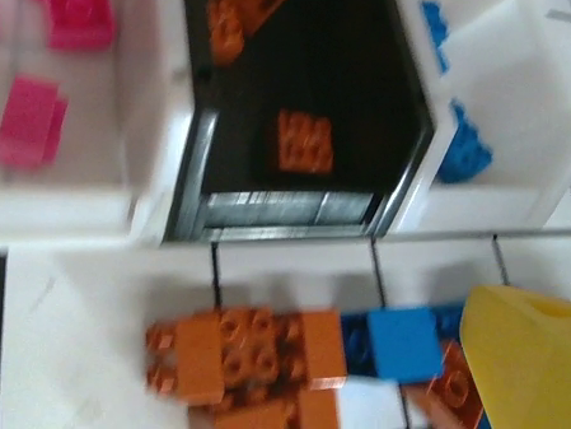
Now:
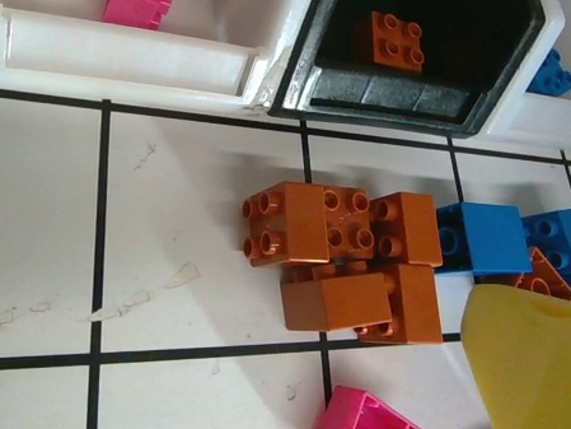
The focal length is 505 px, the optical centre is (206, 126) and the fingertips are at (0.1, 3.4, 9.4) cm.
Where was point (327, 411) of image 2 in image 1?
out of view
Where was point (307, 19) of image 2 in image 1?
[184, 161]
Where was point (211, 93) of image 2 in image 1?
[99, 235]
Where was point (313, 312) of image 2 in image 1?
out of view
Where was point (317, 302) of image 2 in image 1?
out of view
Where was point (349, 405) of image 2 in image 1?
out of view
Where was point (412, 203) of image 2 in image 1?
[313, 321]
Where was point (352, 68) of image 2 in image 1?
[247, 188]
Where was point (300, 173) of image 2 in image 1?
[207, 293]
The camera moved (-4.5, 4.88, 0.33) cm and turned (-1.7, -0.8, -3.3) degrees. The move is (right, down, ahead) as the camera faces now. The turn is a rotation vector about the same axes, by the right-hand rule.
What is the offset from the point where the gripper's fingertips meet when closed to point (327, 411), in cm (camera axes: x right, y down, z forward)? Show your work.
Same point in image 1: out of view, so can't triangulate
Estimated depth: about 20.8 cm
Right of the camera: about 5.0 cm
Down from the camera: about 11.9 cm
From the fingertips = (right, down, depth) - fingertips = (5.0, 11.9, 20.8) - (0.1, 3.4, 9.4) = (4.9, 8.5, 11.4) cm
Between the fingers? no
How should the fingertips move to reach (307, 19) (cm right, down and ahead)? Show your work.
Same point in image 1: (184, 161)
Lens distortion: small
With the camera's turn undone = (184, 161) rotated by (1.7, 0.8, 3.3) degrees = (190, 145)
Disparity in y = 145 - 19 = 126 px
Pixels from centre = 145 - 126 = 19 px
Depth = (focal length * move down - pixels from centre * move ahead) / disparity = (505 * 4.88 - 19 * 0.33) / 126 = (2464.4 - 6.27) / 126 = 2458.13 / 126 = 19.5 cm
Right of the camera = (x - centre x) * depth / focal length = (307 - 206) * 19.5 / 505 = 3.9 cm
Down from the camera = (y - centre y) * depth / focal length = (19 - 126) * 19.5 / 505 = -4.1 cm
From the fingertips = (right, down, depth) - fingertips = (3.9, -4.1, 19.5) - (0.1, 3.4, 9.4) = (3.8, -7.5, 10.1) cm
Between the fingers? no
